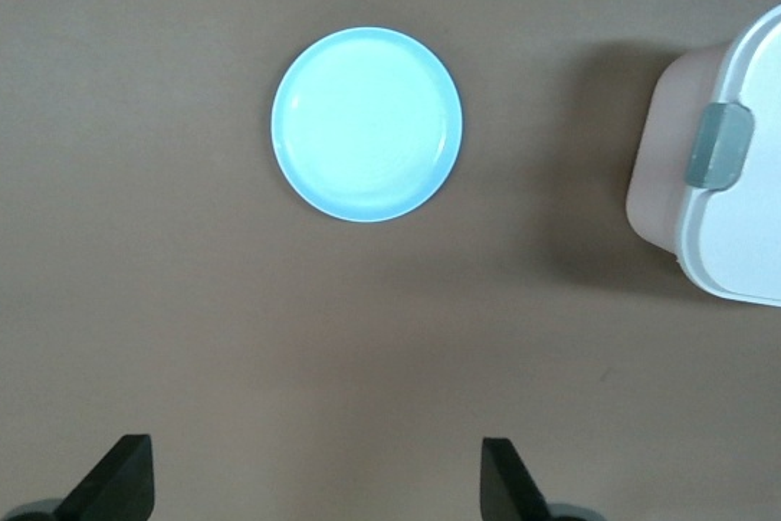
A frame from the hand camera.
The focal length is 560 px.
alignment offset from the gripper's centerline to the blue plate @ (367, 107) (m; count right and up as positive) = [0.026, 0.177]
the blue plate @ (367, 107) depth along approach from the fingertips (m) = 0.408
